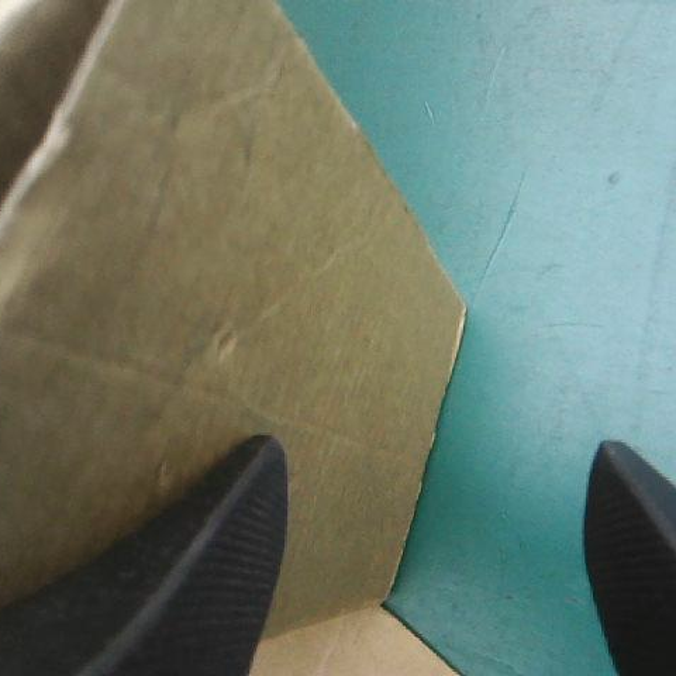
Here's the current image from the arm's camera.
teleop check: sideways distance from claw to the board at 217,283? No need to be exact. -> It comes to 3 cm left.
